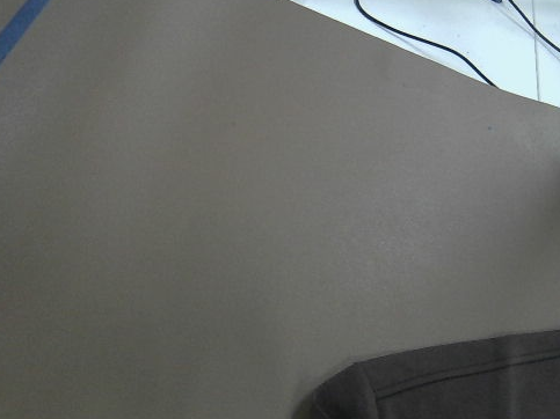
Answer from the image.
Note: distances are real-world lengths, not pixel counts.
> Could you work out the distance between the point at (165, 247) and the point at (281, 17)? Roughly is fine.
It's about 18 centimeters.
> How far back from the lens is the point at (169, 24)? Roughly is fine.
Looks like 31 centimeters.
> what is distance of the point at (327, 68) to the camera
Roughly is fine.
Its depth is about 34 centimeters.
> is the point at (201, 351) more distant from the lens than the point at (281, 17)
No.
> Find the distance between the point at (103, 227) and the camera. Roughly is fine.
Roughly 24 centimeters.
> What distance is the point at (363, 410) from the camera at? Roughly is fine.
Roughly 23 centimeters.
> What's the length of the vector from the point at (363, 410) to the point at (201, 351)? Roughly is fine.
~8 centimeters
